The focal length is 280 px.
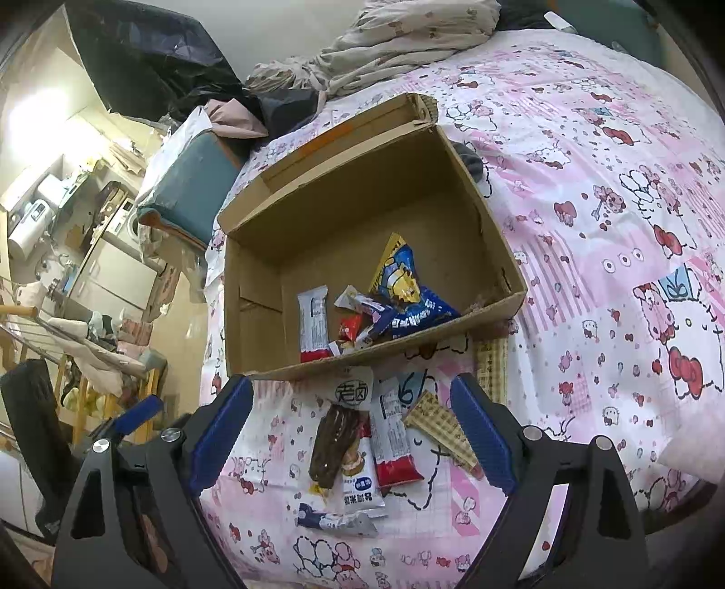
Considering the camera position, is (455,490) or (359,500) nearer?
(455,490)

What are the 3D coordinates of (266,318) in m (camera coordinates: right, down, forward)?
(-0.109, 0.022, 0.350)

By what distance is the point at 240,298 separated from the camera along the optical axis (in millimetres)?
316

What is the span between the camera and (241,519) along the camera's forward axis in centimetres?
26.4

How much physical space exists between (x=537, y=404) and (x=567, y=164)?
30.1 centimetres

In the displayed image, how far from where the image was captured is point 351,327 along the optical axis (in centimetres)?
30.3

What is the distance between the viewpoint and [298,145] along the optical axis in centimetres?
71.2

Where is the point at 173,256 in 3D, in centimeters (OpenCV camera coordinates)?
(-66.6, -17.0, 88.6)

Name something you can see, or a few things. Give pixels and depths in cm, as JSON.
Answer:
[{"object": "white-and-red bar", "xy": [313, 324], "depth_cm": 33.5}, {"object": "brown chocolate bar", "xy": [335, 442], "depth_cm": 25.7}, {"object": "small blue packet", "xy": [335, 520], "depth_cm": 20.6}, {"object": "wafer pack", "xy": [442, 426], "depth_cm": 22.0}, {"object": "white pouch", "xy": [360, 480], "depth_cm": 22.4}, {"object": "teal cushion", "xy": [190, 190], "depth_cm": 60.8}]

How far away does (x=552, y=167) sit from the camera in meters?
0.261

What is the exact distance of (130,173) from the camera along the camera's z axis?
211.0 cm

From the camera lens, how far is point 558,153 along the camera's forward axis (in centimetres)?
26.2

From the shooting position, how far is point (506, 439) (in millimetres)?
68

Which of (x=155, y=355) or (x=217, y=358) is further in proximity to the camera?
(x=155, y=355)

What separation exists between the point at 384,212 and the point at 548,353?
0.250 metres

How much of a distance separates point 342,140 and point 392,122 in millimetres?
86

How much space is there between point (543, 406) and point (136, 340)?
256.1cm

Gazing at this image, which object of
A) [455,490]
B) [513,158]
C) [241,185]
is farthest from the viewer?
[241,185]
